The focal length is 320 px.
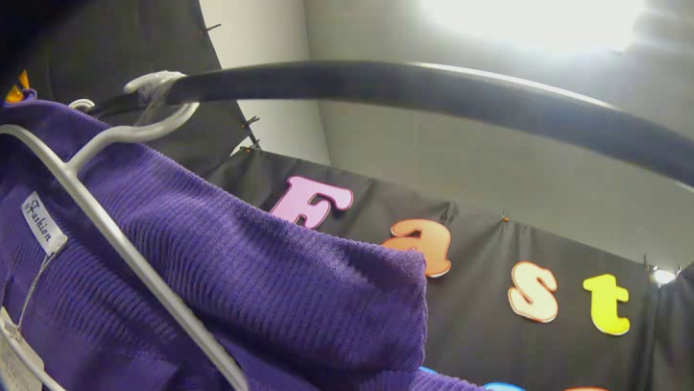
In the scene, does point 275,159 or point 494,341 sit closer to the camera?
point 494,341

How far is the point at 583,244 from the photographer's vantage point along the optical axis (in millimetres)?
890

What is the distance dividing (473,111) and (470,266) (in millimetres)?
870

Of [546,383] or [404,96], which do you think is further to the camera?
[546,383]

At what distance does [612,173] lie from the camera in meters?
1.571

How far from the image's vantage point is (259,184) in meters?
1.163

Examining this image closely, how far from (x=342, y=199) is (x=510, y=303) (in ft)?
2.221

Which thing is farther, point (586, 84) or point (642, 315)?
point (586, 84)

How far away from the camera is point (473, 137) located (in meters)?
2.060

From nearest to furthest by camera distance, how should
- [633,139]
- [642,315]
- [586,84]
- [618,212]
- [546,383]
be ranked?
[633,139] < [546,383] < [642,315] < [586,84] < [618,212]

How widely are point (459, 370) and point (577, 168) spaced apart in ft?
6.353

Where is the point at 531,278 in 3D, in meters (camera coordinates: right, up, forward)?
(0.554, -0.272, 0.780)

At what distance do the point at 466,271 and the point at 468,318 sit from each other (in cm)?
17.9

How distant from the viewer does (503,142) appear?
195.9cm

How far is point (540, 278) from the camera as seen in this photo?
773mm

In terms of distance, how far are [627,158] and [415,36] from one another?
1809 millimetres

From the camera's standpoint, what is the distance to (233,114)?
1.271 metres

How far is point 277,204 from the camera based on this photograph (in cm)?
107.7

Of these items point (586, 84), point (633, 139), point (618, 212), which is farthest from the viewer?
point (618, 212)

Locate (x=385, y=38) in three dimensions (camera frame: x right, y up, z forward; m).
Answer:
(0.156, 1.084, 1.642)

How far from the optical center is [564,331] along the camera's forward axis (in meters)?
0.595

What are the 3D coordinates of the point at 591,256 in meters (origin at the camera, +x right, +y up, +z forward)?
(0.871, -0.213, 0.832)

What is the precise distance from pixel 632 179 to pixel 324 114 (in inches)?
98.17
